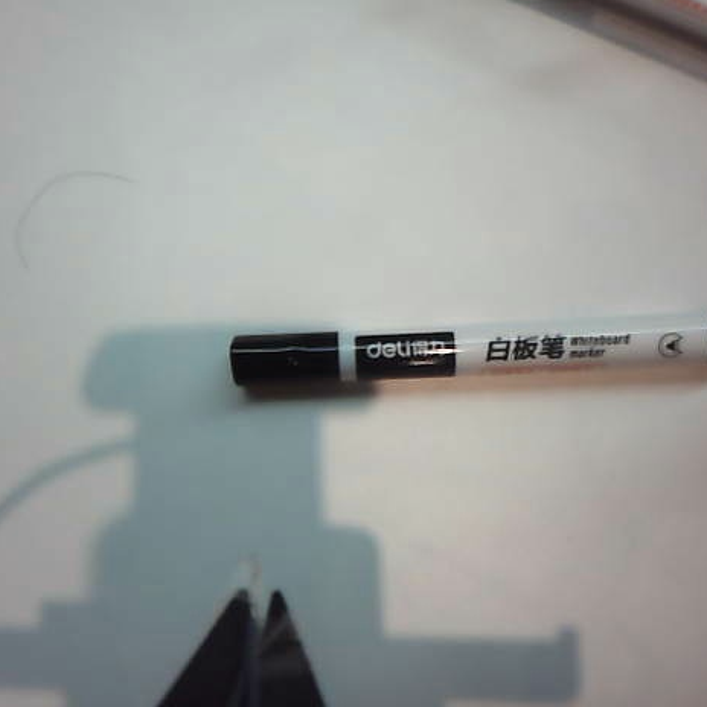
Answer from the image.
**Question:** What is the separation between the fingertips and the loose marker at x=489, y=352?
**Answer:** 11.7 centimeters

